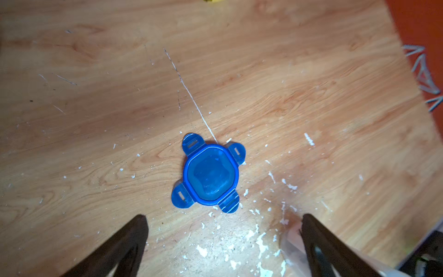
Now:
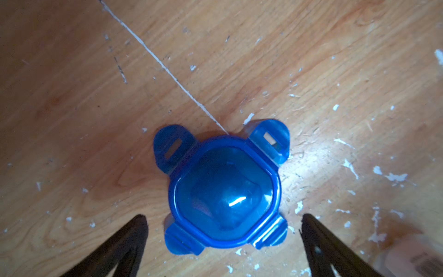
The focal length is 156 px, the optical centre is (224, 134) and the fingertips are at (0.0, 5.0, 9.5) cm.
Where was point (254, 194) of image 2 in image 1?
[226, 177]
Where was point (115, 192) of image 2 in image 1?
[154, 160]
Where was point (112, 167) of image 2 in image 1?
[158, 146]
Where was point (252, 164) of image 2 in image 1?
[228, 161]
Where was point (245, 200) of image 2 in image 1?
[221, 179]
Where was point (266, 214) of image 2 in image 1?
[230, 189]
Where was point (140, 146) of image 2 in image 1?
[176, 139]
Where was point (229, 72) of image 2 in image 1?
[224, 119]
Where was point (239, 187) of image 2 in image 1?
[219, 171]
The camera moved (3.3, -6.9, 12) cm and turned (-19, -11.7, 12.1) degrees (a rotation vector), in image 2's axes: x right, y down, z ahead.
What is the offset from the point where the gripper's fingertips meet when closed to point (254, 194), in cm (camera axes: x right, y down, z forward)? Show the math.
Match in image 1: (226, 177)
Lens distortion: small
Corrected for the turn = (226, 177) rotated by (19, 11.7, -12.1) degrees = (261, 120)
Shift in y = 120 − 194 = -74 px
Pixels from centre = 120 − 134 = -14 px
Depth = (focal length × move down − pixels from centre × move ahead) / shift = (156 × (-6.9) − (-14) × 12) / (-74) = (-1076.4 − (-168)) / (-74) = -908.4 / (-74) = 12.3 cm
Right of the camera ≈ 2.4 cm
Down from the camera ≈ 4.5 cm
From the fingertips = (right, down, depth) − fingertips = (2.4, 4.5, 12.3) − (0.0, 5.0, 9.5) = (2.4, -0.5, 2.8) cm
Is that point where the fingertips would close? no
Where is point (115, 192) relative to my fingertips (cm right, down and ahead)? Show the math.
Match in image 1: (154, 160)
Lens distortion: small
Corrected for the turn = (154, 160) rotated by (19, 11.7, -12.1) degrees = (191, 118)
Shift in x = 191 − 115 = 76 px
Pixels from centre = 191 − 224 = -33 px
Depth = (focal length × move right − pixels from centre × move ahead) / shift = (156 × 3.3 − (-33) × 12) / 76 = (514.8 − (-396)) / 76 = 910.8 / 76 = 12.0 cm
Right of the camera ≈ -8.4 cm
Down from the camera ≈ 4.3 cm
From the fingertips = (right, down, depth) − fingertips = (-8.4, 4.3, 12.0) − (0.0, 5.0, 9.5) = (-8.4, -0.7, 2.5) cm
Is that point where the fingertips would close? no
